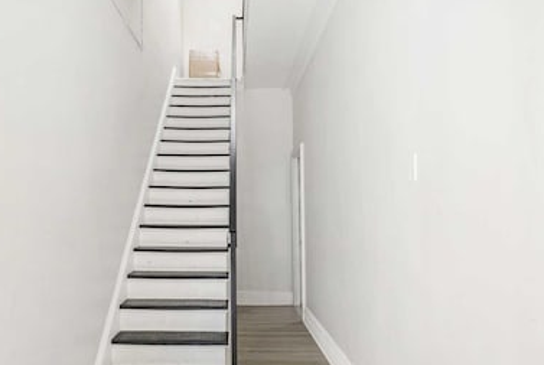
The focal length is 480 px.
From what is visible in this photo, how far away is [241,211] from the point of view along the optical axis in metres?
5.91

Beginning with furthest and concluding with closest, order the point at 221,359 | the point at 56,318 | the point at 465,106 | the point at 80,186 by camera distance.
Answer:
the point at 221,359 > the point at 80,186 > the point at 56,318 > the point at 465,106

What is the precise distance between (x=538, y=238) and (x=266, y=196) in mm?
4920

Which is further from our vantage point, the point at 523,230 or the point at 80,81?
the point at 80,81

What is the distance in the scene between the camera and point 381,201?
2296mm

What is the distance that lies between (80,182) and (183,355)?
1.23 m

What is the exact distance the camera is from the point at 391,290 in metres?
2.13

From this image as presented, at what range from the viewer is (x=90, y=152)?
2.50m

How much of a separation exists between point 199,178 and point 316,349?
1.94 metres

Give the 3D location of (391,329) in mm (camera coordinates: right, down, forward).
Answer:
(527, 657, 2113)

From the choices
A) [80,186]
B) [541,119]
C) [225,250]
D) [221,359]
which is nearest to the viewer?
[541,119]

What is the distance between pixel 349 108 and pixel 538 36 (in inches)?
73.7

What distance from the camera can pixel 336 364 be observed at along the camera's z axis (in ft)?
10.4

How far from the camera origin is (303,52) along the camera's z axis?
4.70m

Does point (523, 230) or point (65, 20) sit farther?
point (65, 20)

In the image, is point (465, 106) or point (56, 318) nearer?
point (465, 106)

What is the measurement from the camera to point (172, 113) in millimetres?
5557

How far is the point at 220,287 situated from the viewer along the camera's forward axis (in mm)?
3350

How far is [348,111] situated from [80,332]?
78.7 inches

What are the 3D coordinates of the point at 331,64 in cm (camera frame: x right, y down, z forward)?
(42, -86, 364)

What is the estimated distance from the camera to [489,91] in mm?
1339

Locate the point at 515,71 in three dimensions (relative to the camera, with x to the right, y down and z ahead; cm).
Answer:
(58, -26, 122)

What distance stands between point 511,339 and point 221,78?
6593 mm
